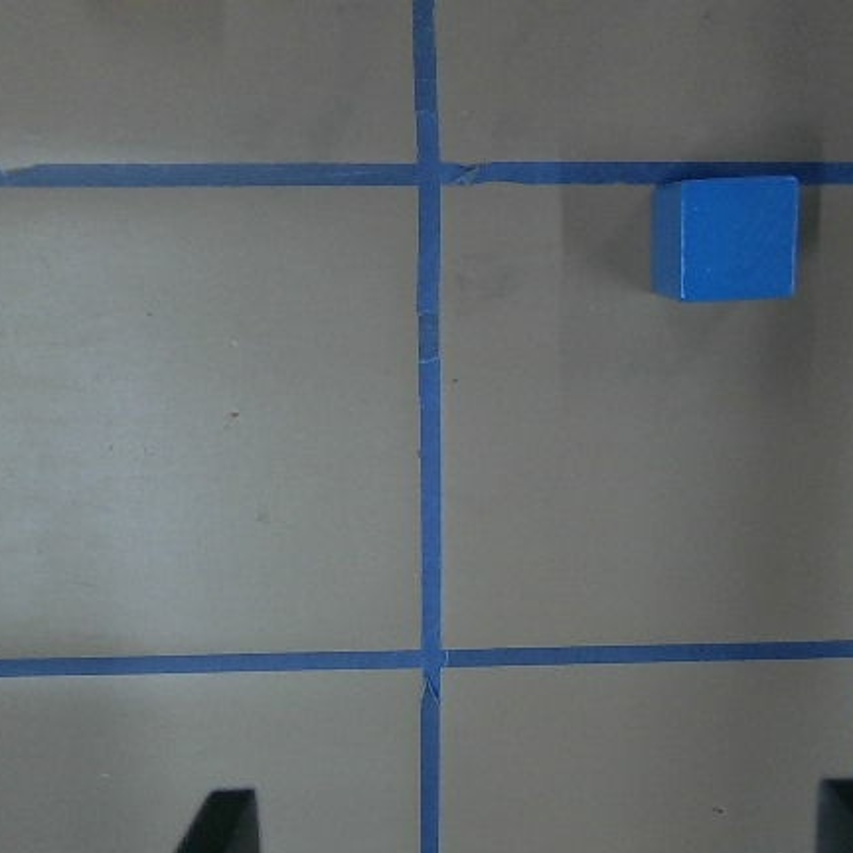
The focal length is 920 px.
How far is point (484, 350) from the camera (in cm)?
43.8
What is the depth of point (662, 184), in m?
0.422
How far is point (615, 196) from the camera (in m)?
0.422
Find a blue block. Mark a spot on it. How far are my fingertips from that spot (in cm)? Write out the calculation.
Where the fingertips would meet: at (531, 804), depth ≈ 16.0 cm
Blue block: at (725, 232), depth ≈ 38.0 cm
Forward = object depth - fingertip depth = 38.0 - 16.0 = 22.0 cm
Right of the fingertips ≈ 9.6 cm
Down from the fingertips ≈ -15.8 cm
Straight-line distance = √(forward² + right² + down²) = √(22.0² + 9.6² + (-15.8)²) = 28.7 cm
